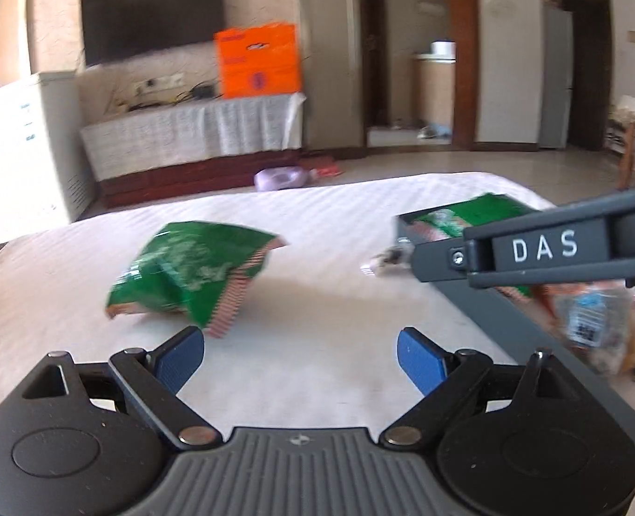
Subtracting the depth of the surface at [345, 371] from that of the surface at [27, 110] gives 933 millimeters.
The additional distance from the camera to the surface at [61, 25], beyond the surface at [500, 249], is 1332 millimeters.
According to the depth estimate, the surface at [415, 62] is 3208 millimeters from the camera.
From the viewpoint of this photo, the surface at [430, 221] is 290 millimeters away.
